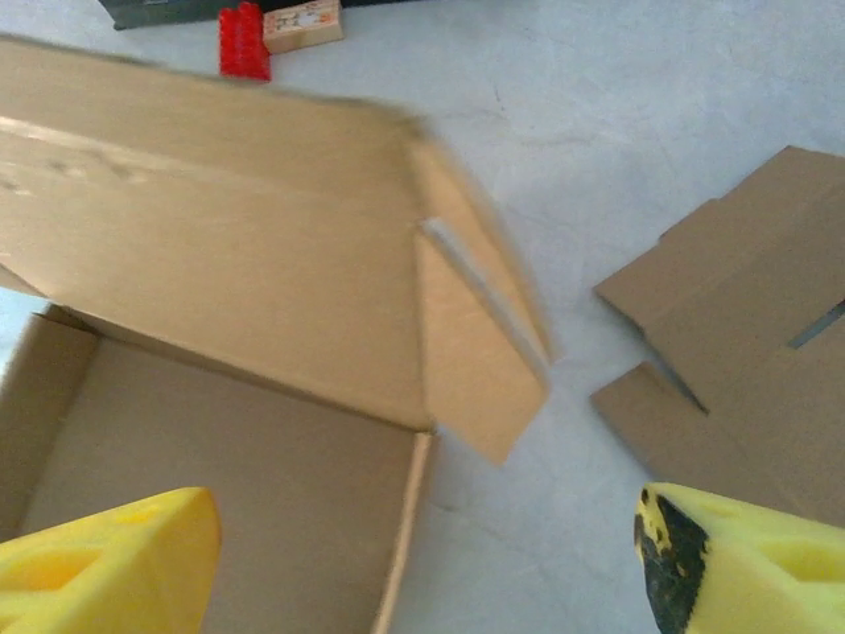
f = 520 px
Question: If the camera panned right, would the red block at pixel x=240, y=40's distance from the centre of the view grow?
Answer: yes

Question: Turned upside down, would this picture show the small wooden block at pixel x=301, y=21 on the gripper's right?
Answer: yes

